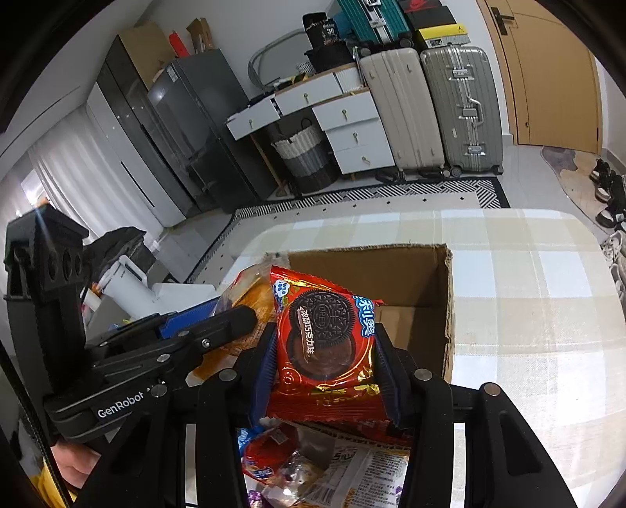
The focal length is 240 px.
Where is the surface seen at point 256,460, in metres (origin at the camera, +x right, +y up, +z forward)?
(-0.059, -0.168, 0.157)

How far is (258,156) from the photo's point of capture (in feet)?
5.53

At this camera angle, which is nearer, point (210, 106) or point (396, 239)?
point (396, 239)

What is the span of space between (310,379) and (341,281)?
0.18 meters

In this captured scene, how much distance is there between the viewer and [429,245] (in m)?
0.18

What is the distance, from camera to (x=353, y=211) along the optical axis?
4.094ft

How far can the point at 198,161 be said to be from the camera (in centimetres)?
167.0

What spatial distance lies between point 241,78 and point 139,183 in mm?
1835

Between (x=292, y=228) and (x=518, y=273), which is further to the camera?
(x=292, y=228)

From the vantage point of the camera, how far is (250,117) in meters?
1.22

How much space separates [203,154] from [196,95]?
516 millimetres

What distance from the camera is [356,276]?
0.24 meters

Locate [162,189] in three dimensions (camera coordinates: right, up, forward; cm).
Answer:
(-183.8, 93.3, 218.2)

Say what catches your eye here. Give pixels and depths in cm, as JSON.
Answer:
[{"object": "red cookie pack", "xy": [325, 344], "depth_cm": 9.2}]

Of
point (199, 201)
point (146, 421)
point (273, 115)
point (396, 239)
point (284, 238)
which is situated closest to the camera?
point (146, 421)

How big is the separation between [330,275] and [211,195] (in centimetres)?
215.9

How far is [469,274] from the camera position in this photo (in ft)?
0.85

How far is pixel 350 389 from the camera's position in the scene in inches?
3.43
